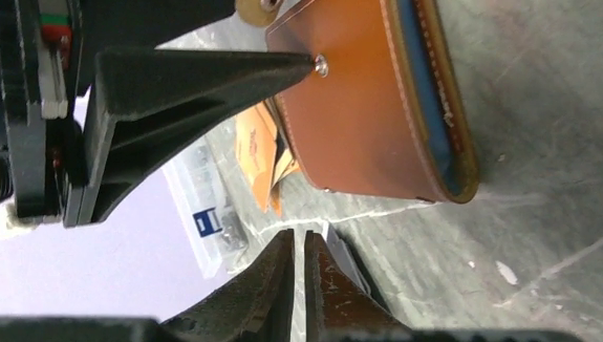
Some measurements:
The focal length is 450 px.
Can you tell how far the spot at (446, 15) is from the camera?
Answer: 5.1 inches
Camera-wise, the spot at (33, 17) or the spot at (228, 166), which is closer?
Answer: The spot at (33, 17)
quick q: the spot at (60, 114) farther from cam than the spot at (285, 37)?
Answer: No
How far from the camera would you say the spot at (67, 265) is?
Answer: 25.9 inches
